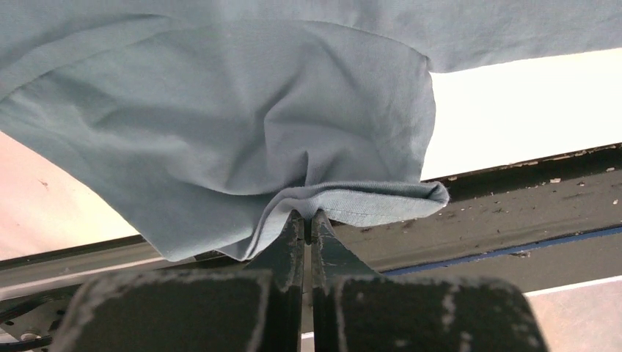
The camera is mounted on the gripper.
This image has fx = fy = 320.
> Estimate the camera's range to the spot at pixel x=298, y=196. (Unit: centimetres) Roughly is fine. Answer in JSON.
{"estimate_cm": 15}
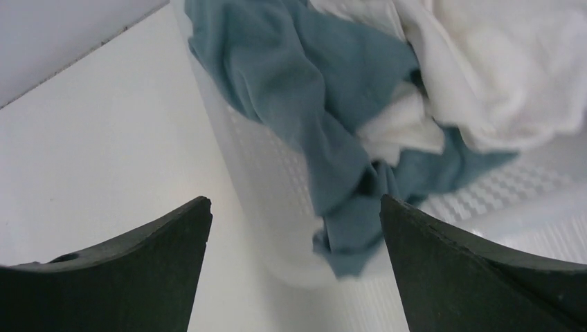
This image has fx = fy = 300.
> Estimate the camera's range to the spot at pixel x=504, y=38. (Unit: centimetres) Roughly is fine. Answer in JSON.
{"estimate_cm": 18}
